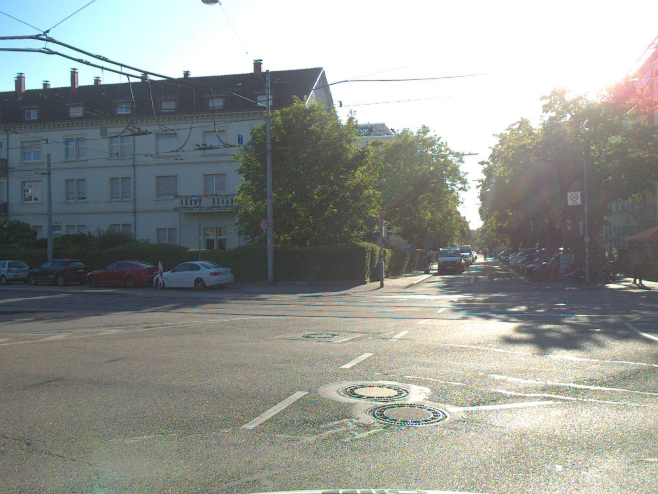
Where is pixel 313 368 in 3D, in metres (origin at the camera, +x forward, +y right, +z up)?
(8.37, -0.19, -1.45)

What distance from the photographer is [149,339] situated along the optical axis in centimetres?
1201

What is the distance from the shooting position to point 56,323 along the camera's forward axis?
1529 centimetres

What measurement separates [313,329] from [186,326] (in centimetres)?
305

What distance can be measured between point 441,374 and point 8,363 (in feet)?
18.9

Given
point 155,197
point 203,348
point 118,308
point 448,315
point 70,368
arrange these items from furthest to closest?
point 155,197, point 118,308, point 448,315, point 203,348, point 70,368

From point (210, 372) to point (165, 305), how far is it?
543 inches

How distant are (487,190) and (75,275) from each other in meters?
31.6

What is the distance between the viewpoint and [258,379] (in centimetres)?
771

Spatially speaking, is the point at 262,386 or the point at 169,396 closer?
the point at 169,396

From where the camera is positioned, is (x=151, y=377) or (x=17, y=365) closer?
(x=151, y=377)

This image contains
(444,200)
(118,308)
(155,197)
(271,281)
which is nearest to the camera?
(118,308)

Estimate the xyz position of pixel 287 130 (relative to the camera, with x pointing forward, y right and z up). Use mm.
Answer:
(38258, -2394, 6372)

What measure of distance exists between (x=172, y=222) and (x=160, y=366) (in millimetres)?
50410

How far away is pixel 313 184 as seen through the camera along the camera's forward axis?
125 feet

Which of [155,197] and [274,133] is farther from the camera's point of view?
[155,197]

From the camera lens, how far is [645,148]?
31.5 m

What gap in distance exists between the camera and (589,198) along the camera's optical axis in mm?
35081

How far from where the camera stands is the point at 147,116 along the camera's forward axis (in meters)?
57.8

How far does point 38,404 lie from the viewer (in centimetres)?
649

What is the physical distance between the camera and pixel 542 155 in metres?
33.8

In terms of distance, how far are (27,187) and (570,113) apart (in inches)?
1885

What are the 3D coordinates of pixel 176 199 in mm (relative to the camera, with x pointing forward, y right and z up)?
(55693, -12741, 3740)
